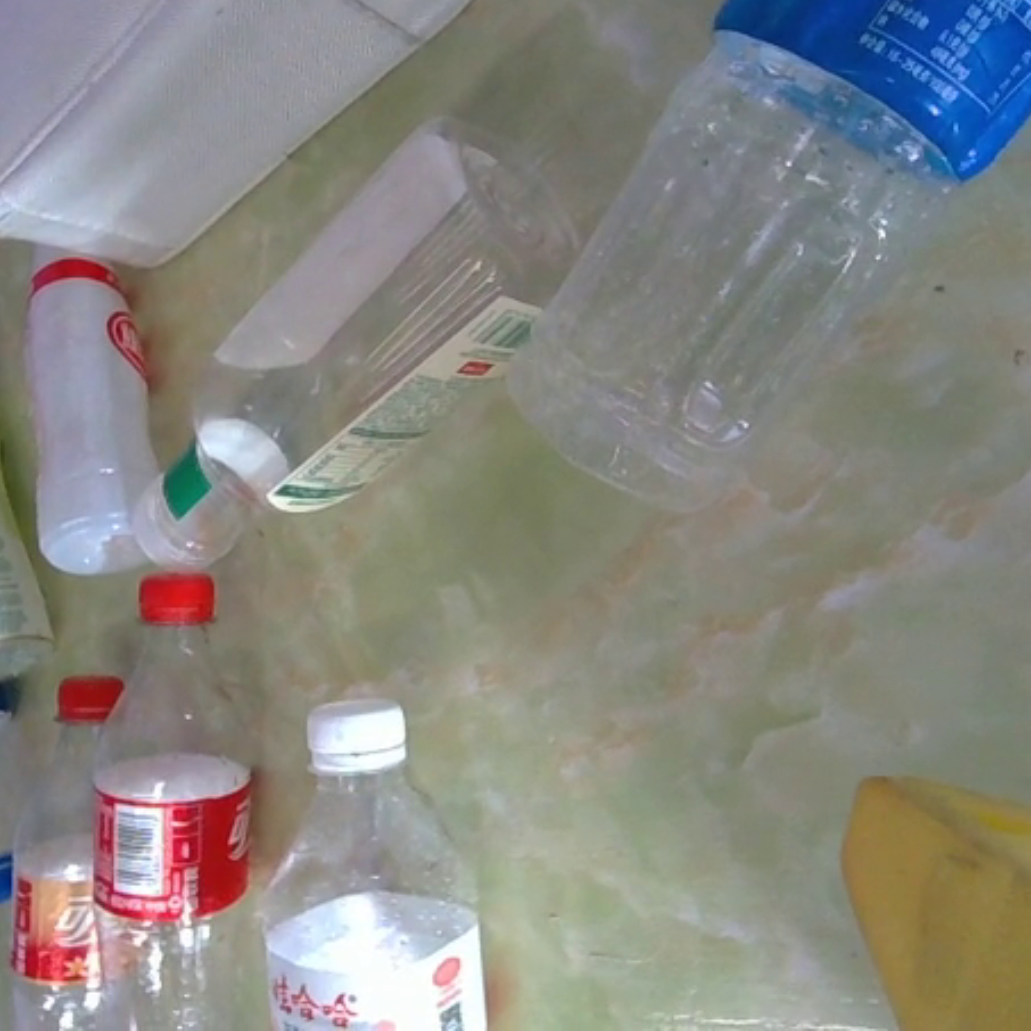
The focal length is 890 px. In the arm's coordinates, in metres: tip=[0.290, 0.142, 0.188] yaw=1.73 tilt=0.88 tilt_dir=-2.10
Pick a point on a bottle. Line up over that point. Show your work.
Bottle: pixel (369, 922)
Spot straight below the gripper: (878, 659)
Error right in the picture ≈ -0.132 m
Error up in the picture ≈ -0.083 m
Picture right, in the arm's axes = (cos(yaw), sin(yaw)) = (cos(1.73), sin(1.73)) = (-0.159, 0.987)
Picture up, in the arm's axes = (-sin(yaw), cos(yaw)) = (-0.987, -0.159)
Move = error right × picture right + error up × picture up = -0.132 × (-0.159, 0.987) + (-0.083) × (-0.987, -0.159) = (0.103, -0.117) m
Goal = tip + move = (0.290, 0.142) + (0.103, -0.117) = (0.393, 0.025) m
Distance to move = √(0.103² + (-0.117)²) = 0.156 m
Lined up before the move (within 0.02 m)? 0.156 ≥ 0.02, so no
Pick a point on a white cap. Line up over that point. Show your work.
White cap: pixel (356, 736)
Spot straight below the gripper: (878, 659)
Error right in the picture ≈ -0.140 m
Error up in the picture ≈ -0.028 m
Picture right, in the arm's axes = (cos(yaw), sin(yaw)) = (cos(1.73), sin(1.73)) = (-0.159, 0.987)
Picture up, in the arm's axes = (-sin(yaw), cos(yaw)) = (-0.987, -0.159)
Move = error right × picture right + error up × picture up = -0.140 × (-0.159, 0.987) + (-0.028) × (-0.987, -0.159) = (0.050, -0.134) m
Goal = tip + move = (0.290, 0.142) + (0.050, -0.134) = (0.340, 0.008) m
Distance to move = √(0.050² + (-0.134)²) = 0.143 m
Lined up before the move (within 0.02 m)? 0.143 ≥ 0.02, so no
